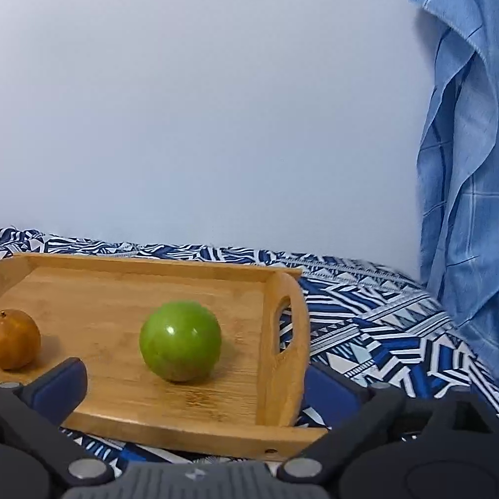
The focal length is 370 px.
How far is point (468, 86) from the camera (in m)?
0.375
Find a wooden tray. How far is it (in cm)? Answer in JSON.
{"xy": [90, 305], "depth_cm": 37.6}
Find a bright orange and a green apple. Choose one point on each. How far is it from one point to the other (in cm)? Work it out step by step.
Bright orange: at (10, 339), depth ≈ 25.3 cm
Green apple: at (180, 337), depth ≈ 24.6 cm
Difference in the image plane ≈ 13.2 cm
Depth difference = 25.3 - 24.6 = 0.7 cm
Distance = √(difference in the image plane² + depth difference²) = √(13.2² + 0.7²) = 13.2 cm
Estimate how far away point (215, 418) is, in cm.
23.2
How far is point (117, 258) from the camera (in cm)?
44.9
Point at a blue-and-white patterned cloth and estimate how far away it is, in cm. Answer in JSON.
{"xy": [375, 325], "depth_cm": 36.1}
